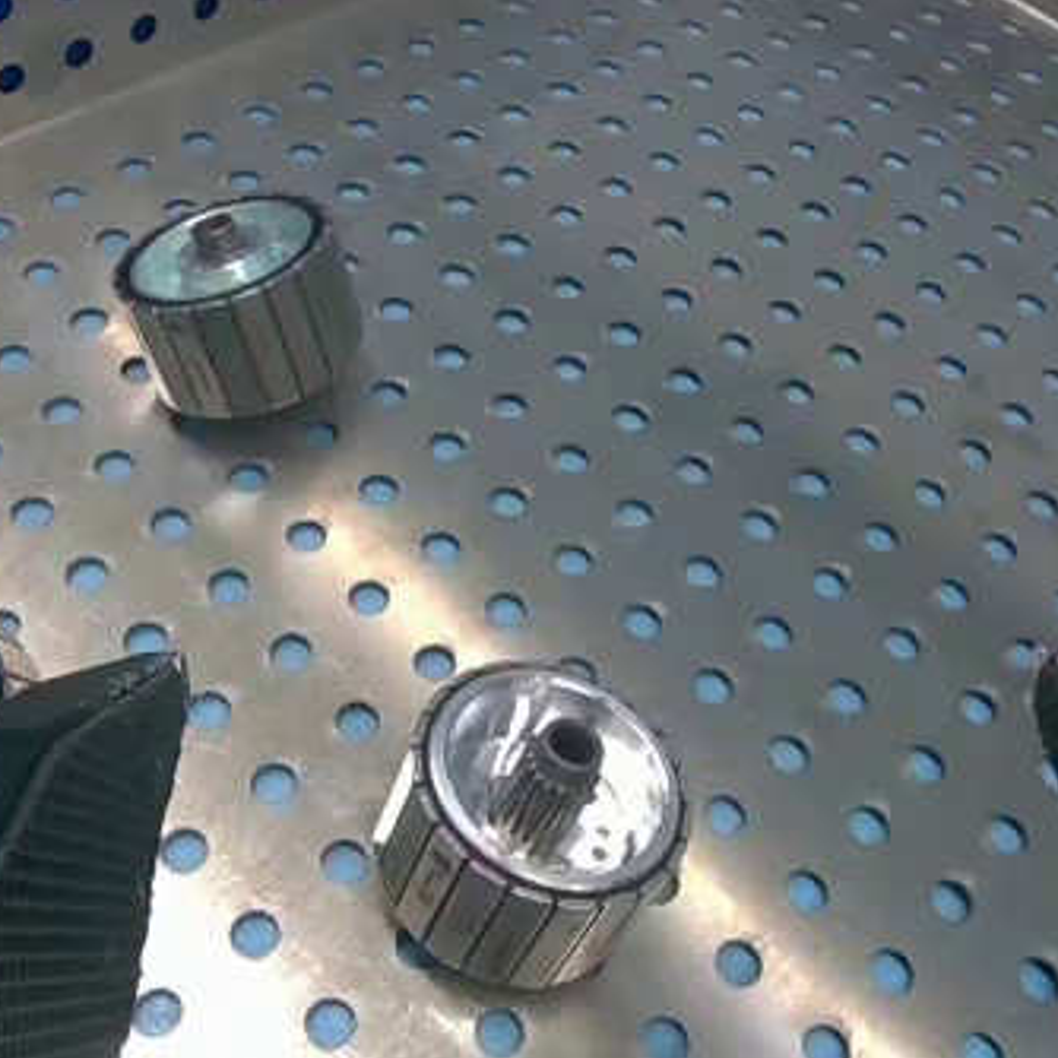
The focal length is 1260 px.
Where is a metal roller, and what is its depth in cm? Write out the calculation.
Pixel: (242, 305)
Opposite edges: (143, 341), (348, 273)
Size in pixels = sqrt((348 - 143)^2 + (341 - 273)^2) = 216 px
Actual size ≈ 3.7 cm
Depth = focal length * actual size / size in pixels = 1260 * 3.7 / 216 = 21.6 cm
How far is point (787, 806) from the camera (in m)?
0.203
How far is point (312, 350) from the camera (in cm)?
22.3
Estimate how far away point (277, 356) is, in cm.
21.8
